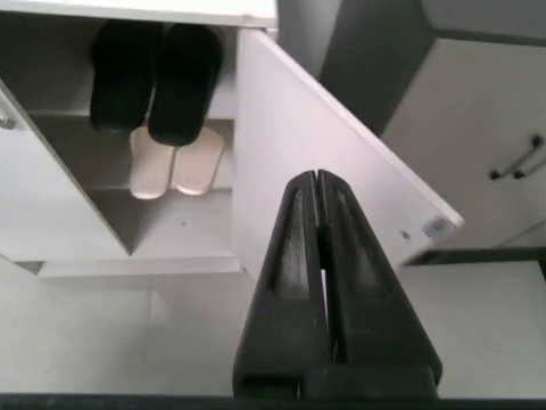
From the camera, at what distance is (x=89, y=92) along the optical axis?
1.943 ft

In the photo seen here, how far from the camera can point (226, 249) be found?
1063mm

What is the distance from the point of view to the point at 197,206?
3.485 ft

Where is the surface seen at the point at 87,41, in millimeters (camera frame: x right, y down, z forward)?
(-284, -250, 579)

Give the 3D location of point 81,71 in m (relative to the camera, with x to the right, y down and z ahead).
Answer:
(-0.293, -0.205, 0.580)

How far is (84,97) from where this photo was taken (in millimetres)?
587

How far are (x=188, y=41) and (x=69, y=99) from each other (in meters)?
0.202

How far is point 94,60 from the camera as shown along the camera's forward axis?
0.566 meters

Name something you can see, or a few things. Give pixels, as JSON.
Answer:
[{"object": "open door", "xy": [315, 137]}]

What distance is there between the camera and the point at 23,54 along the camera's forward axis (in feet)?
1.819

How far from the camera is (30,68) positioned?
56.3 centimetres

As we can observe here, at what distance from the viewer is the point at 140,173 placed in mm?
781
